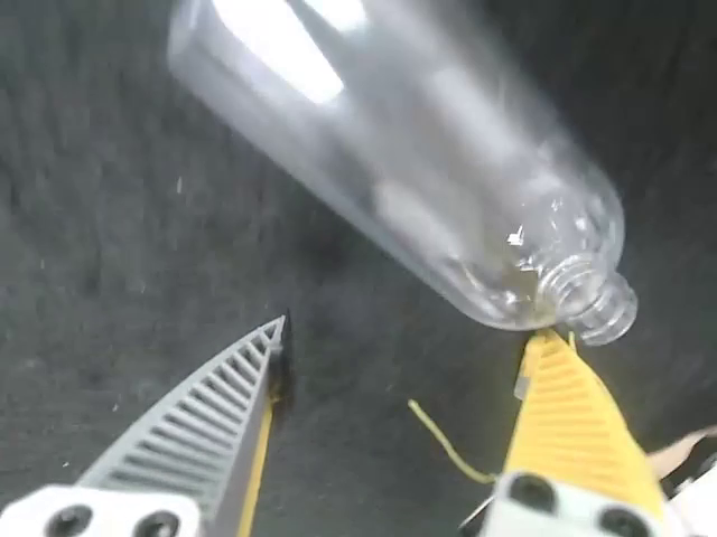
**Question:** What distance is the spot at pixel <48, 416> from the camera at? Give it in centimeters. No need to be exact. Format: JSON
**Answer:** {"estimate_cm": 16}

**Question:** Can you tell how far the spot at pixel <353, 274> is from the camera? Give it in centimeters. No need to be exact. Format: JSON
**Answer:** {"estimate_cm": 14}

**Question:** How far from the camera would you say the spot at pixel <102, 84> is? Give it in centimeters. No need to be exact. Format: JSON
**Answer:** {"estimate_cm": 12}

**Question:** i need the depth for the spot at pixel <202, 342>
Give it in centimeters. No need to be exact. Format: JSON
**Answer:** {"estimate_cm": 15}

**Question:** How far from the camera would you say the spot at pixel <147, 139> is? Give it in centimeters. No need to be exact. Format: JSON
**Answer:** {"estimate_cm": 12}

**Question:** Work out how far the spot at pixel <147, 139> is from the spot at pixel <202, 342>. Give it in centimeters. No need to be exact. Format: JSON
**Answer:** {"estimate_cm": 6}

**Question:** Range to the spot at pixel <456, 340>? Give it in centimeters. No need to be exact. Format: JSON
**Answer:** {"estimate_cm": 15}

